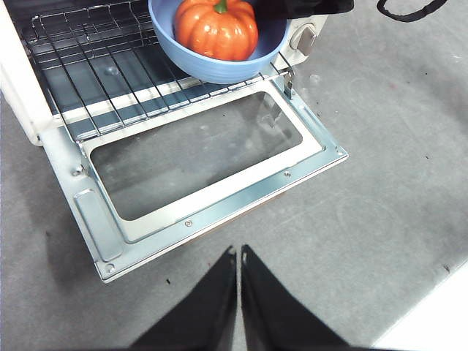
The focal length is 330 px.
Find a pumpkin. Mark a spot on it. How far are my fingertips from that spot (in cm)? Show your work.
Where the fingertips would meet: pixel (242, 255), depth ≈ 12.3 cm
Pumpkin: pixel (216, 28), depth ≈ 29.8 cm
Forward = object depth − fingertip depth = 29.8 − 12.3 = 17.5 cm
Right of the fingertips ≈ -2.1 cm
Down from the fingertips ≈ -16.1 cm
Total distance = √(forward² + right² + down²) = √(17.5² + (-2.1)² + (-16.1)²) = 23.9 cm
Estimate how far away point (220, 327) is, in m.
0.07
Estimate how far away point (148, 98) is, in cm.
37.8
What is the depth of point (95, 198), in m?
0.30
